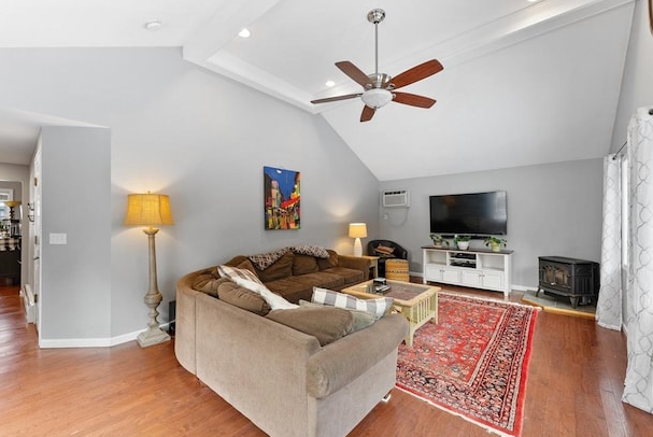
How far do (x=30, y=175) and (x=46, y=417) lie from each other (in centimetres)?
476

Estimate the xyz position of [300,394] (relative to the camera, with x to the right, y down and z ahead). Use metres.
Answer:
(-0.13, 0.89, 1.48)

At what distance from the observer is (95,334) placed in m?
3.05

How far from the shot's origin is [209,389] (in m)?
2.29

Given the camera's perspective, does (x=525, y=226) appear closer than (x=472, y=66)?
No

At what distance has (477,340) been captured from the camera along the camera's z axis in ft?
10.2

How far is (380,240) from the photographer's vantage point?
6.64 meters

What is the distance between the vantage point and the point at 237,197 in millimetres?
4201

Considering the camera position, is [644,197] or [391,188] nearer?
[644,197]

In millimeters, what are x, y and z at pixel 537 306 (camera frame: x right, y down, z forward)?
(3089, 1286, 4275)

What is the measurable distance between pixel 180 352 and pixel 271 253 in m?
2.01

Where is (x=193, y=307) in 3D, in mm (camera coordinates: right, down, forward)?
(-1066, 710, 2326)

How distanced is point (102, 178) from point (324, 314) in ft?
9.52

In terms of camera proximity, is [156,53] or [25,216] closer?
[156,53]

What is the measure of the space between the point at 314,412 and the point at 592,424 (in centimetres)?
186

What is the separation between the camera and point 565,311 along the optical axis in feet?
13.0

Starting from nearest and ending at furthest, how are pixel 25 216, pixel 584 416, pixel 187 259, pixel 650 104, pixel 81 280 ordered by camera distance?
pixel 584 416, pixel 650 104, pixel 81 280, pixel 187 259, pixel 25 216

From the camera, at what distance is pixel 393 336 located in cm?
188

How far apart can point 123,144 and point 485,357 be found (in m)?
4.24

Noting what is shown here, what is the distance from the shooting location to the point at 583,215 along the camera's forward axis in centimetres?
469

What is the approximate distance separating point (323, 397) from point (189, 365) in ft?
4.89

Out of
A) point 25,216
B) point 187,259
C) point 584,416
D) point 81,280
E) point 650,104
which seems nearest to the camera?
point 584,416

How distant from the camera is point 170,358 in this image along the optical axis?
2770 mm
